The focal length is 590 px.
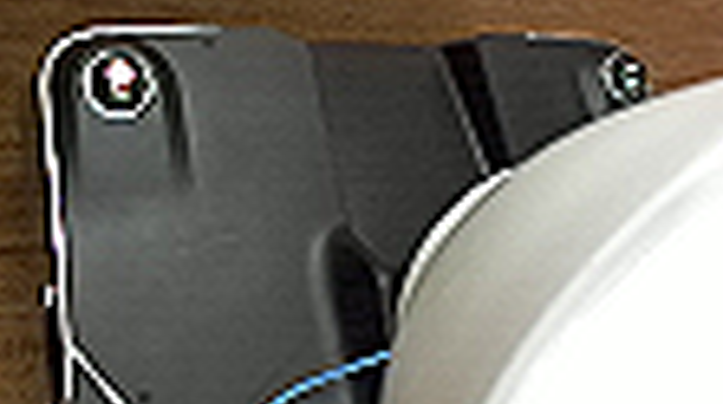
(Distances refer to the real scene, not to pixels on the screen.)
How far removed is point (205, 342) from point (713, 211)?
0.345m

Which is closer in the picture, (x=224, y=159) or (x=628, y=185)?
(x=628, y=185)

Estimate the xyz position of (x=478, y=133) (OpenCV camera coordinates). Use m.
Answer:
(0.118, -0.070, 0.626)

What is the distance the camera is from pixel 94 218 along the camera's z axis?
415 millimetres

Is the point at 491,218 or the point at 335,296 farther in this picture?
the point at 335,296

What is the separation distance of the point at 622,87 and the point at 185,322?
0.536m

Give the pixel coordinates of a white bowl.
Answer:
(628, 303)

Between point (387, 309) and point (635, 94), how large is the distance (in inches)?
16.52

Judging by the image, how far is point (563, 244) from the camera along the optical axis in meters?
0.128

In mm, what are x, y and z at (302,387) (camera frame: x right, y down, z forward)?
(-43, 135, 428)

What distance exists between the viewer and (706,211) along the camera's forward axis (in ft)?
0.496

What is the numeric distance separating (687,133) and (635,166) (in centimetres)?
1.3

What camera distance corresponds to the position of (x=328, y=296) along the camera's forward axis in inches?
18.11

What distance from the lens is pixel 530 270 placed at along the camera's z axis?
12.8 cm

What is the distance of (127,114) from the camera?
439 mm

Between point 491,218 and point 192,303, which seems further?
point 192,303

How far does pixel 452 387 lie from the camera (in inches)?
4.96

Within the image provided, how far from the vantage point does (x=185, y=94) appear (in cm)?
47.0
